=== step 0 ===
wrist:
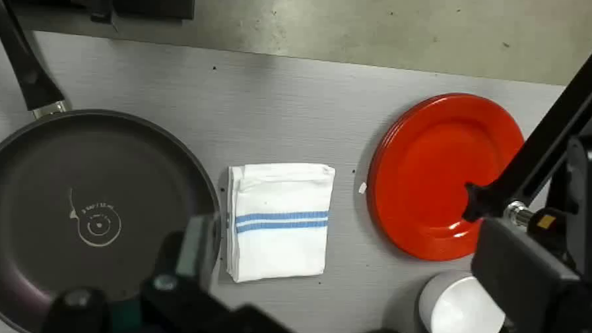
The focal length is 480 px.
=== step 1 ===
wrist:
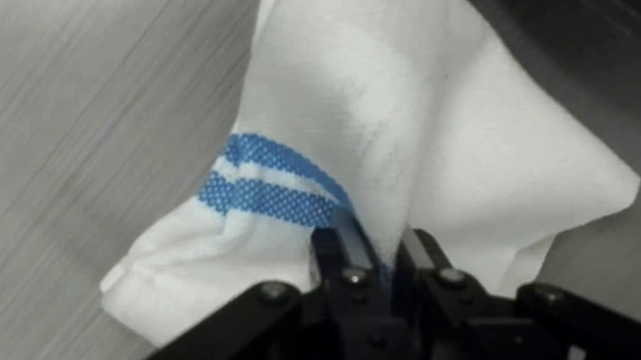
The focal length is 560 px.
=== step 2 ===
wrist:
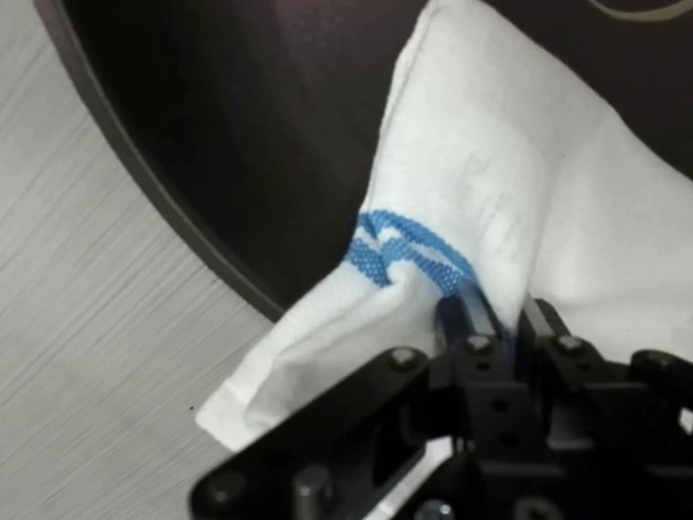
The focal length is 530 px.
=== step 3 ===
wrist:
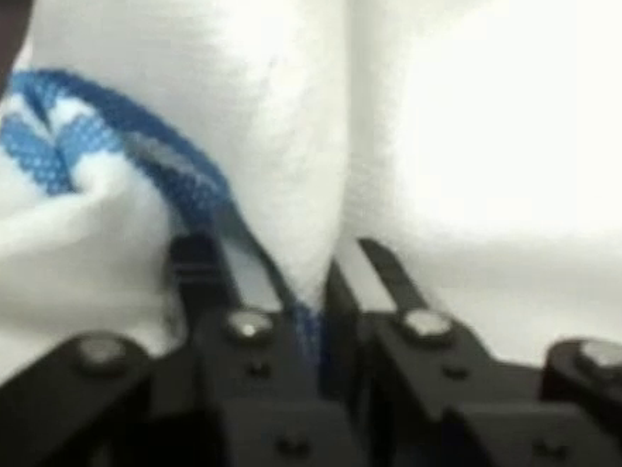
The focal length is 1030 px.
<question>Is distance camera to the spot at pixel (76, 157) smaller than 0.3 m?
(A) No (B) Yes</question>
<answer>B</answer>
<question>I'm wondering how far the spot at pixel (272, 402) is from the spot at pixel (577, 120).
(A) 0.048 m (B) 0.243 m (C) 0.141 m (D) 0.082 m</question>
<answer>D</answer>
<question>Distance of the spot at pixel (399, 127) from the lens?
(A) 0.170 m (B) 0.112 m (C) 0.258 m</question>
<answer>A</answer>
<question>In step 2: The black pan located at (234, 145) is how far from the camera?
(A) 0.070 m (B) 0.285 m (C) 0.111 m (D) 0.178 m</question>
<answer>D</answer>
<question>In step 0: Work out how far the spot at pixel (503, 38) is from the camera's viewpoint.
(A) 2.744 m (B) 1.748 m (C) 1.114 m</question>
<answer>B</answer>
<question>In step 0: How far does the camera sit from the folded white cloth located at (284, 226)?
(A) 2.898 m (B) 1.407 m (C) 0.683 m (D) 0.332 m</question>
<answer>C</answer>
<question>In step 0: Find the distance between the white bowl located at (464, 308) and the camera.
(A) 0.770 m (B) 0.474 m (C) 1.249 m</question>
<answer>A</answer>
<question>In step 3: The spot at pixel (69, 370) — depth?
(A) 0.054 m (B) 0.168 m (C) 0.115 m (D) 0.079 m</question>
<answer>C</answer>
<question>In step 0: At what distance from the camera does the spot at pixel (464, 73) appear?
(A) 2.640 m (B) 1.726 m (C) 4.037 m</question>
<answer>B</answer>
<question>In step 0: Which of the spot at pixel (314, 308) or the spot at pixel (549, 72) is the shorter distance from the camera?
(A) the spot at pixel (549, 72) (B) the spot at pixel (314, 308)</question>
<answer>B</answer>
